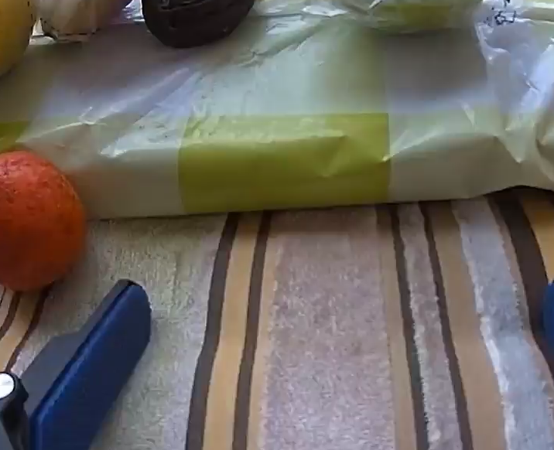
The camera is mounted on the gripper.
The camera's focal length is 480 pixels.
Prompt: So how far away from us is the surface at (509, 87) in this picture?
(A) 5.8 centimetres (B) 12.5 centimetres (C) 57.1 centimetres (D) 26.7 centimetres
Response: B

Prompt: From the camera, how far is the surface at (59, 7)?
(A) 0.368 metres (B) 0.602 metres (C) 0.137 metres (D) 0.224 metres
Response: C

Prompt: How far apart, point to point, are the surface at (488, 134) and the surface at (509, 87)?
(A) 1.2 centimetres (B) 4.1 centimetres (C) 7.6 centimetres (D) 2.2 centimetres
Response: D

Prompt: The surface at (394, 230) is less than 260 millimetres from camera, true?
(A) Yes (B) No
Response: A

